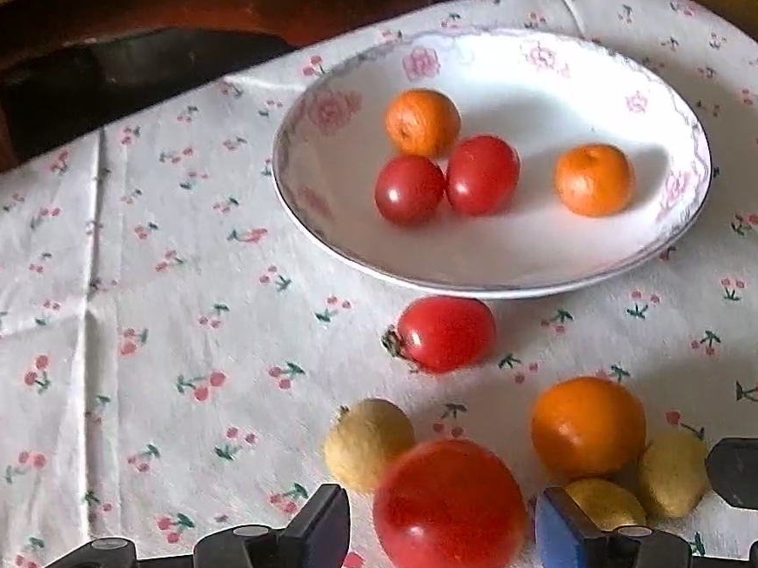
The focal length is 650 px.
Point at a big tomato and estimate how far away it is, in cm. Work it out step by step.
Location: (451, 513)
Endpoints: (378, 541), (519, 491)
Span in pixels = √((519 − 378)² + (541 − 491)²) = 150 px
Real span ≈ 3.7 cm
Depth = focal length × real span / span in pixels = 650 × 3.7 / 150 = 16.0 cm
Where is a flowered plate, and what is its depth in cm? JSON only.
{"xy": [623, 61], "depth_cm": 28.9}
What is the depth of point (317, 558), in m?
0.11
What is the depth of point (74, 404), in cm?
22.5
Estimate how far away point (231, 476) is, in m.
0.21
